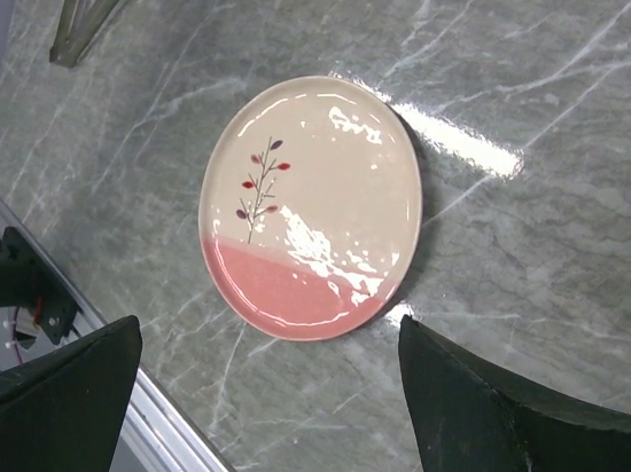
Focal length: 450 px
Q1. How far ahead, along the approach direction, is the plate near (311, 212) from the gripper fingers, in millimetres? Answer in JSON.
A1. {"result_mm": 186}

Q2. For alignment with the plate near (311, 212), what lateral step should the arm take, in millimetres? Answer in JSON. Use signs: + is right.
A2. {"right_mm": 27}

